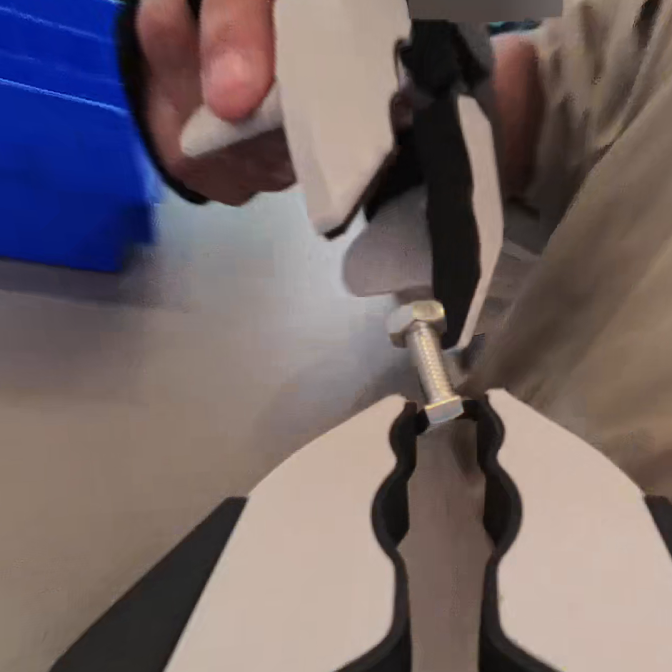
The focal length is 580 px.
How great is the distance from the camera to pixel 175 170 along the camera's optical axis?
0.774 feet

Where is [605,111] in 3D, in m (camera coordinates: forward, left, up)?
(0.404, -0.193, 0.150)

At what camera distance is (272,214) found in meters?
0.535

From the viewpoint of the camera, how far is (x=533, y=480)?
0.090 m

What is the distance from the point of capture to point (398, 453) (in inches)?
4.09

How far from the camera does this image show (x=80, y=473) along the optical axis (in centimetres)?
27.0

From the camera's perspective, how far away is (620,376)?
1.000 feet

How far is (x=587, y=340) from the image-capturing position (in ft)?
1.145

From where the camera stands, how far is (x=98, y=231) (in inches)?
15.13

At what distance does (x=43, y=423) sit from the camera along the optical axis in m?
0.290
